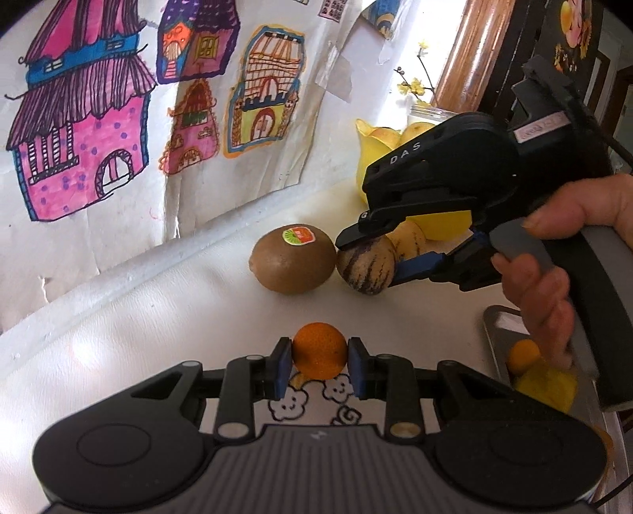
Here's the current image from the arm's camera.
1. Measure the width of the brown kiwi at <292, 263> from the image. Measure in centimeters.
approx. 6.1 cm
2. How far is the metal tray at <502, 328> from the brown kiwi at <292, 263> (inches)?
approx. 9.0 in
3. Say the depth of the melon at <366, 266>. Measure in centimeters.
approx. 20.9 cm
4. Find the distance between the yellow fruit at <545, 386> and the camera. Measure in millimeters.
approx. 158 mm
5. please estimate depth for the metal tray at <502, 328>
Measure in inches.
approx. 10.3 in
